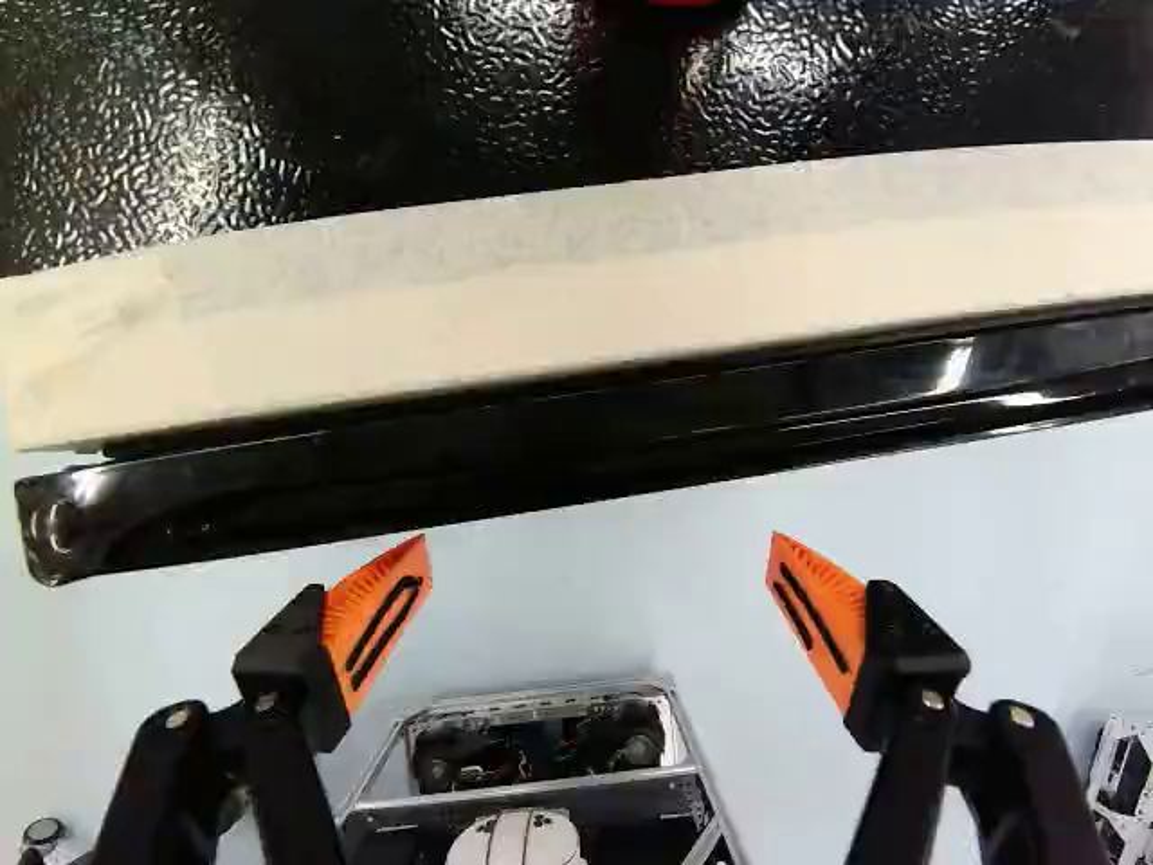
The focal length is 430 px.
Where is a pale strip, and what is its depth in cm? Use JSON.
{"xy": [386, 305], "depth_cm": 11.9}
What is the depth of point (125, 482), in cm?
12.4
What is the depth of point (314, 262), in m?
0.118
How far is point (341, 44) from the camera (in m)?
0.120
